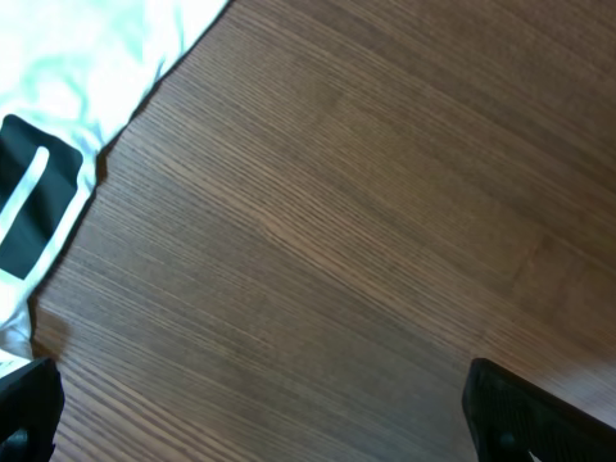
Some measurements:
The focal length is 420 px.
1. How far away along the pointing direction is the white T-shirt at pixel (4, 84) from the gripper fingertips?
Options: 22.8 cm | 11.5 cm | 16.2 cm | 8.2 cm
16.2 cm
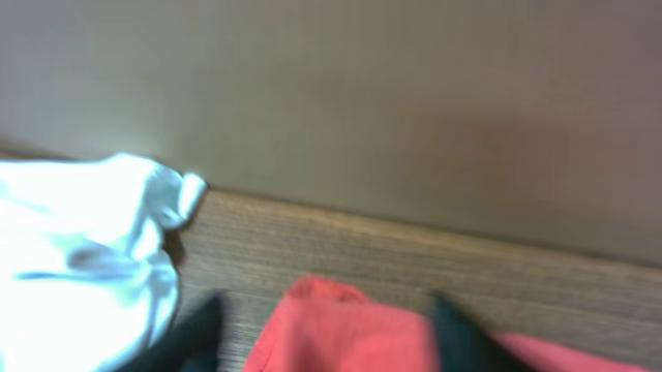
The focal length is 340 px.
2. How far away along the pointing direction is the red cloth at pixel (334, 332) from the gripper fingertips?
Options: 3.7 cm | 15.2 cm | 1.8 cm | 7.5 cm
3.7 cm
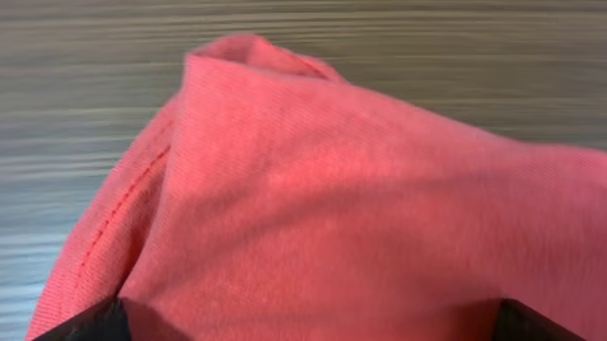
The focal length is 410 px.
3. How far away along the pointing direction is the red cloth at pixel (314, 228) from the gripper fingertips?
1.5 cm
